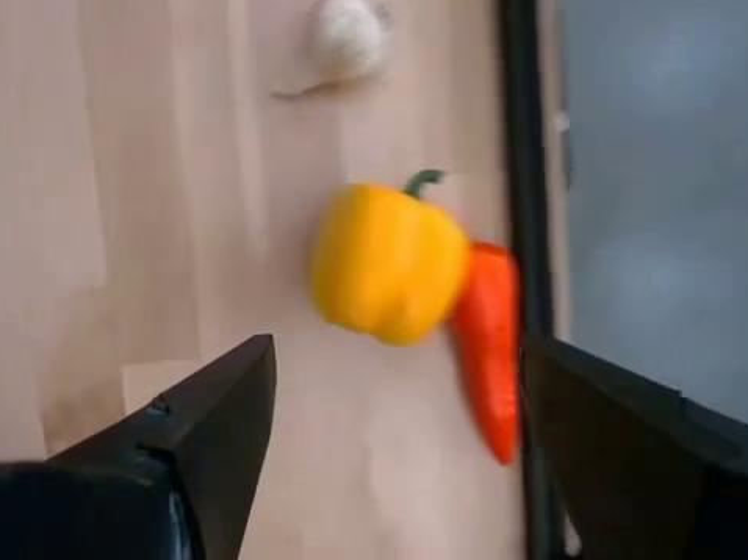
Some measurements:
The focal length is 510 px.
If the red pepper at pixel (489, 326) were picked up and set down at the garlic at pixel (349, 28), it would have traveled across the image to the left.
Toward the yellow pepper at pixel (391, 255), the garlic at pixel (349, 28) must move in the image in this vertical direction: down.
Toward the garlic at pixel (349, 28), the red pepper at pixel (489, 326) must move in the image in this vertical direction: up.
